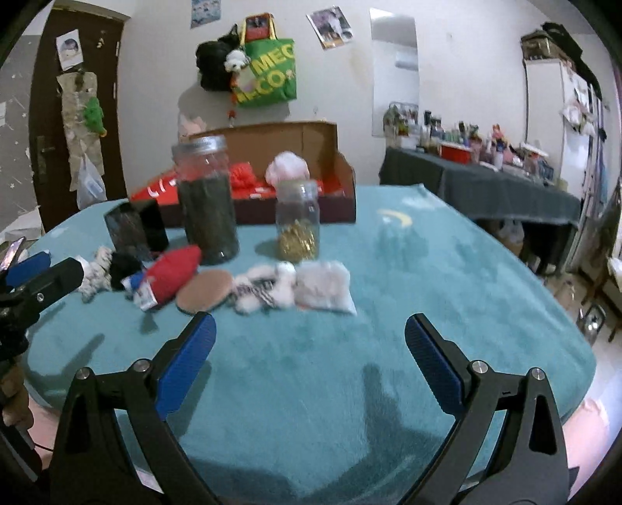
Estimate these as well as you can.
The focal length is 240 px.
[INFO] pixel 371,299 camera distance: 7.4 inches
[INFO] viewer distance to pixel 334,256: 9.9 inches
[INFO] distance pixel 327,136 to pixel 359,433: 20.9 inches
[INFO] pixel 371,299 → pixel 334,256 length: 2.9 inches
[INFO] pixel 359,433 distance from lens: 3.6 inches
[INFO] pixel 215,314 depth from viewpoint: 6.8 inches
